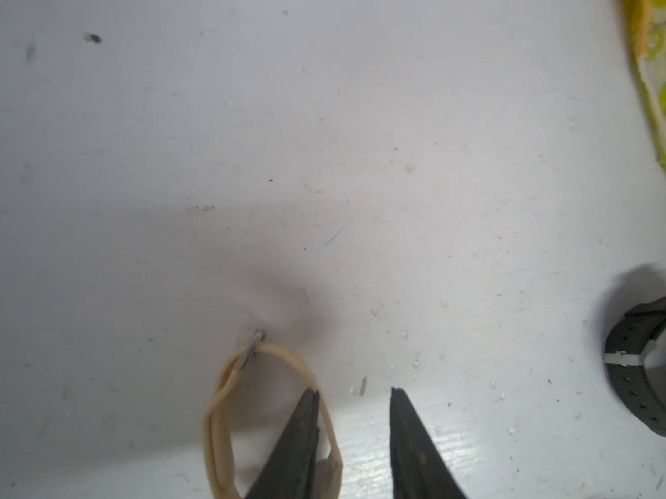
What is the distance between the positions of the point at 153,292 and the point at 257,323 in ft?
0.147

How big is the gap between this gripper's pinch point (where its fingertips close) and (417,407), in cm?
5.9

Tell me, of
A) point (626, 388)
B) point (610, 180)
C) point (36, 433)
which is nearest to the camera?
point (36, 433)

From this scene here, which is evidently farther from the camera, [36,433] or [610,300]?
[610,300]

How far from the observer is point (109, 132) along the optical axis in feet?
0.432

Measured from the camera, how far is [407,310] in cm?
14.1

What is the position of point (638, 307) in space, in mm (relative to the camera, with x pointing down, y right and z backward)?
(33, 186, -158)

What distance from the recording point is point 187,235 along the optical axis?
0.131 m

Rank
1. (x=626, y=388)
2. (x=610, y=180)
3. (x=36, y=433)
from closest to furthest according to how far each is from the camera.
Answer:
1. (x=36, y=433)
2. (x=626, y=388)
3. (x=610, y=180)

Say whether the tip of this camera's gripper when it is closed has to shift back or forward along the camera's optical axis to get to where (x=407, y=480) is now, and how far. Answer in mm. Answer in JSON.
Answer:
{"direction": "back", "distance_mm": 25}

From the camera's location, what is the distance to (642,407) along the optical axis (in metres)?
0.140

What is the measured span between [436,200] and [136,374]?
0.158 metres

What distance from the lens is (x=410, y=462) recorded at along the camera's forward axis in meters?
0.067

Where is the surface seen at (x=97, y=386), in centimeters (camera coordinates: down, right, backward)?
(5.1, -9.3, -11.9)

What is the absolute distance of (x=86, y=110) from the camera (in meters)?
0.131

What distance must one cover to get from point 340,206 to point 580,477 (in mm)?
188

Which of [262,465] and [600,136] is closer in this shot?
[262,465]

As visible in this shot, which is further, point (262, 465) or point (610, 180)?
point (610, 180)

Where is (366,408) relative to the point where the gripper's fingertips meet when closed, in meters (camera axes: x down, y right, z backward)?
(0.022, 0.009, -0.037)

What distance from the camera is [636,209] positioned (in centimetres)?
17.1

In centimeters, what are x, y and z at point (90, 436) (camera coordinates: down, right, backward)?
(6.8, -9.4, -11.7)

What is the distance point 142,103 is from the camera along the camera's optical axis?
0.135m

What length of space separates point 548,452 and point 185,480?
0.580 ft

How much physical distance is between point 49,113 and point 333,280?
0.463 ft

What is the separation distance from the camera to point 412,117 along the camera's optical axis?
15.5 centimetres

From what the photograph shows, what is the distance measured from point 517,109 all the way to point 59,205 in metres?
0.242

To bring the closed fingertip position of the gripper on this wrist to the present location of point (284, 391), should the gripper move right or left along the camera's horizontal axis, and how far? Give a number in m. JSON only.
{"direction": "left", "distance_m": 0.029}
